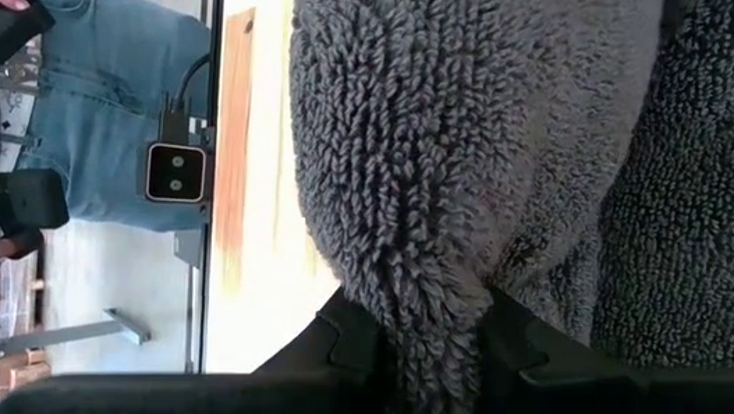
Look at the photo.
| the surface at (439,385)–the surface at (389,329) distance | 1.3cm |
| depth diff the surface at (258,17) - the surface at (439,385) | 26.7cm |
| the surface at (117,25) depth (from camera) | 76.5cm |
